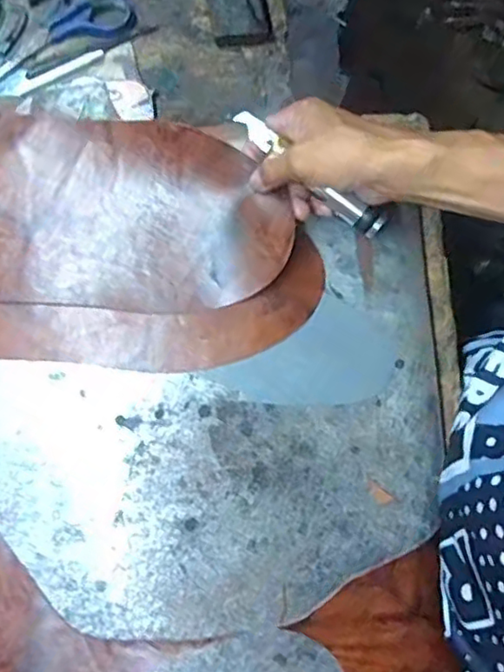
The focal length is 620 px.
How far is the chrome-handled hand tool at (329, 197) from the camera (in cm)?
48.8
